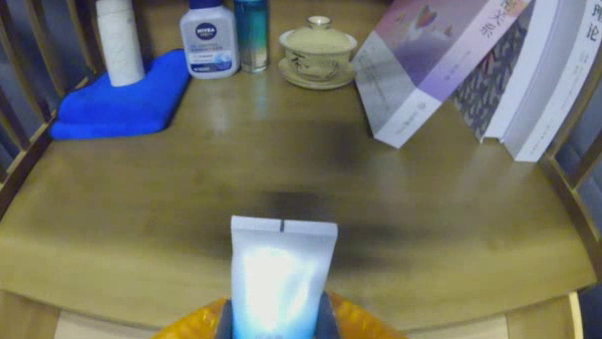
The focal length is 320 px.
Operator: closest to cam between the point at (x=144, y=14) and the point at (x=395, y=176)?
Robot: point at (x=395, y=176)
Operator: What is the range offset of the point at (x=488, y=131) behind the point at (x=514, y=39)? In millimeters, please. A rough figure will do. Leave out the unit.
Robot: 71
Operator: From where this photo was taken, how far away is the point at (x=104, y=84)? In millimeters, please. A rough figure will do. Leave out the unit.
Robot: 325
Operator: Quick check: how far is the point at (x=488, y=131) from the point at (x=395, y=176)? In millimeters, please. A rough figure will do. Leave out the unit.
Robot: 127
